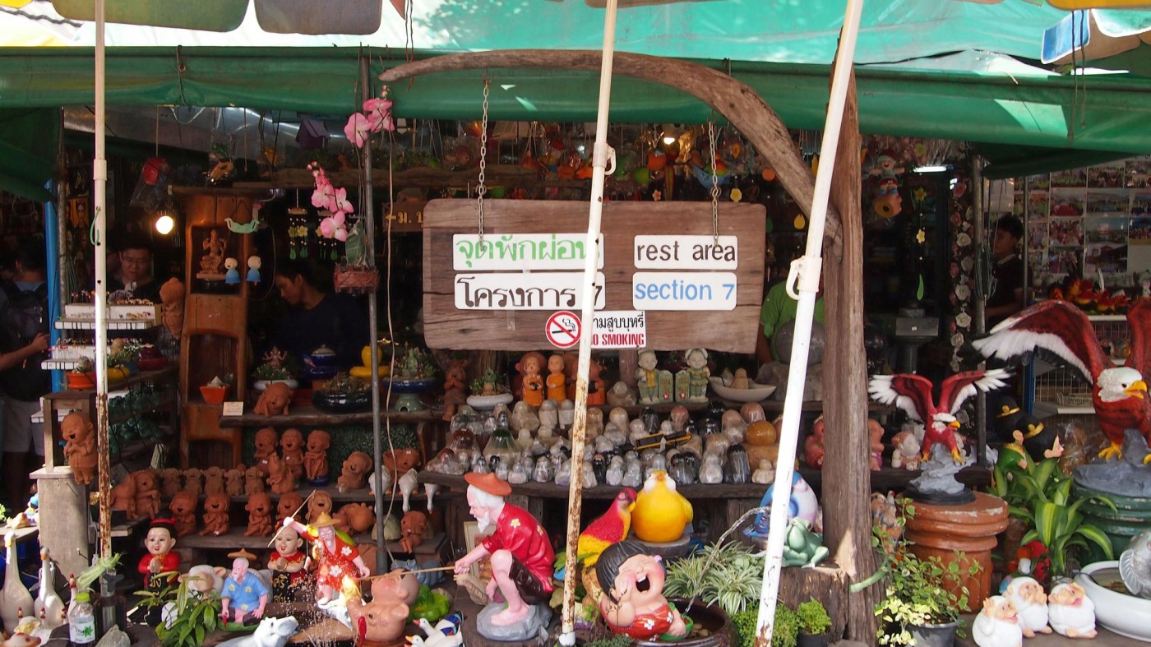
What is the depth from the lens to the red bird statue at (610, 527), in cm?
351.0
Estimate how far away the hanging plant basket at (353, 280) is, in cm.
357.6
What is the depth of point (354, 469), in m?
4.793
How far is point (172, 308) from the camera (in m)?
5.371
